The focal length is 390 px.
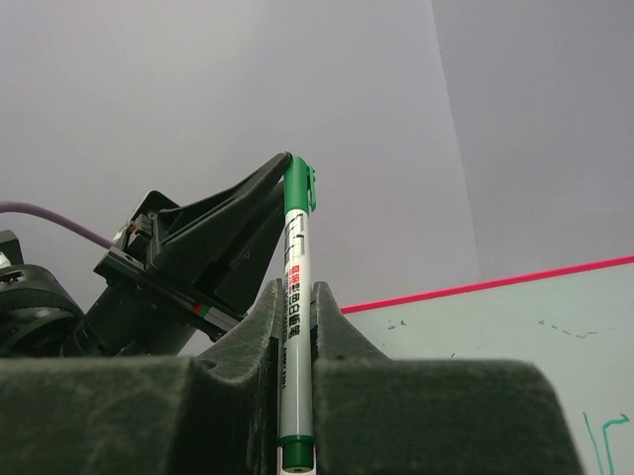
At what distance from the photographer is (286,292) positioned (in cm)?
13.3

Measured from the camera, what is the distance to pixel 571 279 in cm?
30.9

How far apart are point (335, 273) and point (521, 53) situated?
50.8 cm

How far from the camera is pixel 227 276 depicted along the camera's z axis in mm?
197

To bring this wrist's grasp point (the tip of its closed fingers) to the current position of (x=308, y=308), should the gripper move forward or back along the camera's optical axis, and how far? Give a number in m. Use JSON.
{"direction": "back", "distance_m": 0.023}

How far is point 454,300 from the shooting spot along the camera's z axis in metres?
0.32

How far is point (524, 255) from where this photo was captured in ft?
2.54

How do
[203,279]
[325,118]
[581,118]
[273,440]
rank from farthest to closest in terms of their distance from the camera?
[325,118] → [581,118] → [203,279] → [273,440]

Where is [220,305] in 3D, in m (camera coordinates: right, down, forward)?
(-0.051, 0.033, 0.197)

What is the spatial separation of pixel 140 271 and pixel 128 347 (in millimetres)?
52

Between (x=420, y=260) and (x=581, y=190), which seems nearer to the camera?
(x=581, y=190)

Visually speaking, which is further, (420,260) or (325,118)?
(420,260)

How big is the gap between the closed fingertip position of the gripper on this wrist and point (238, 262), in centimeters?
5.9

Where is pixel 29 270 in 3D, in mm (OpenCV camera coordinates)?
(-191, 20, 252)

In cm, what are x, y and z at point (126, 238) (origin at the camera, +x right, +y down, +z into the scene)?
(-12.4, -0.1, 24.8)

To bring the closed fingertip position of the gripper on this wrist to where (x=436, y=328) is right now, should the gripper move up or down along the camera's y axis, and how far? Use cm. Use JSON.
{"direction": "down", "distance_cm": 5.3}

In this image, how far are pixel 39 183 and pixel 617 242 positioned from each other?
0.92 meters

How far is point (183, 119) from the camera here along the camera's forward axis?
2.203 ft

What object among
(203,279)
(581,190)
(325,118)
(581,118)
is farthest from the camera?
(325,118)

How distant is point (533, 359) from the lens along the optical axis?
303mm

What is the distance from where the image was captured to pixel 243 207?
189mm

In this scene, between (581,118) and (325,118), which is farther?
(325,118)

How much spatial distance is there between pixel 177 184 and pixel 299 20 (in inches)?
14.70

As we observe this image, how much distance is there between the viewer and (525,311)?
0.31 meters

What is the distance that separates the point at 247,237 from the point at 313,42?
2.105ft

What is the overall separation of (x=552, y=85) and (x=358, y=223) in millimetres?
403

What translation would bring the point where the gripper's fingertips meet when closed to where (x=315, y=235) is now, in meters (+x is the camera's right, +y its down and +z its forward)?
(-0.003, -0.030, 0.616)
